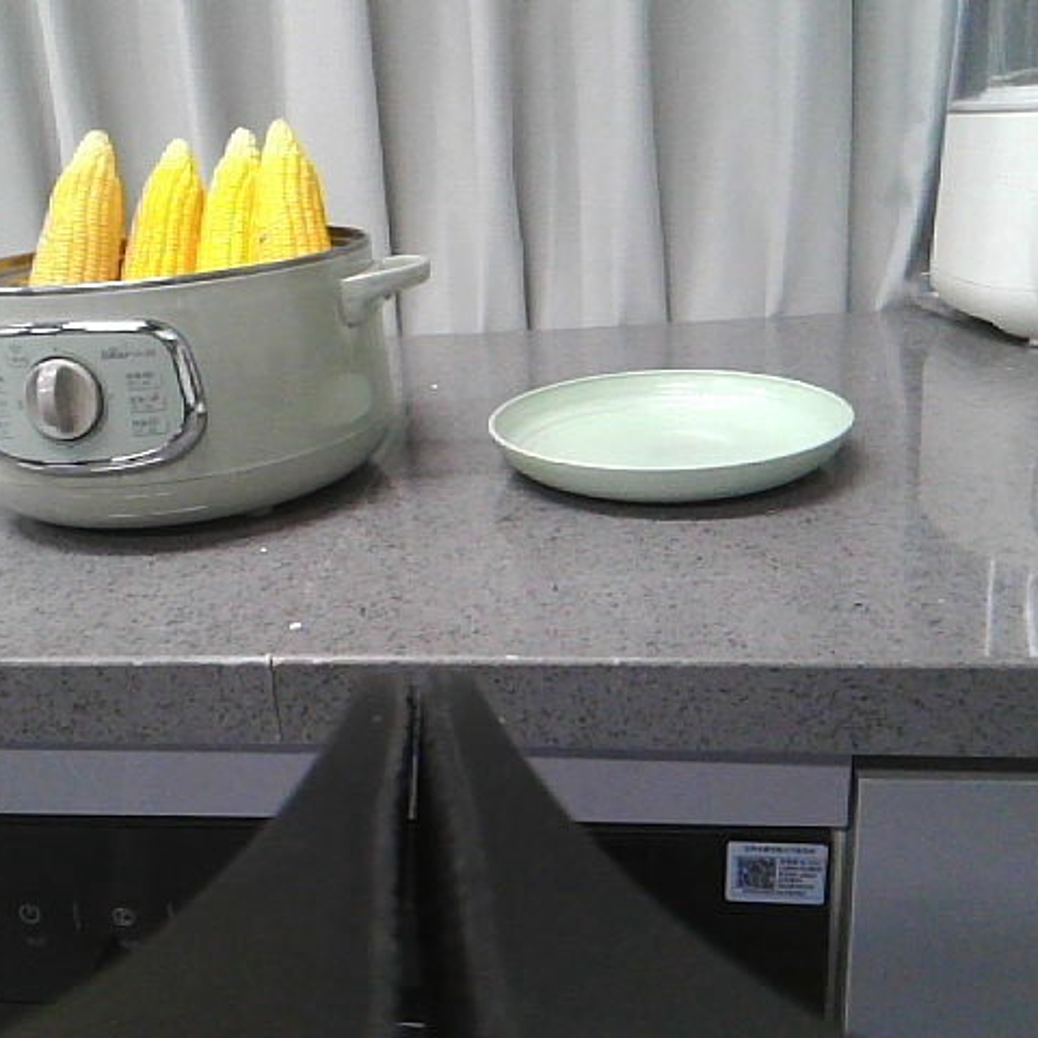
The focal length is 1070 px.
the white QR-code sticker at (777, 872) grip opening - 0.04 m
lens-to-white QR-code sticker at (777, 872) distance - 0.45 m
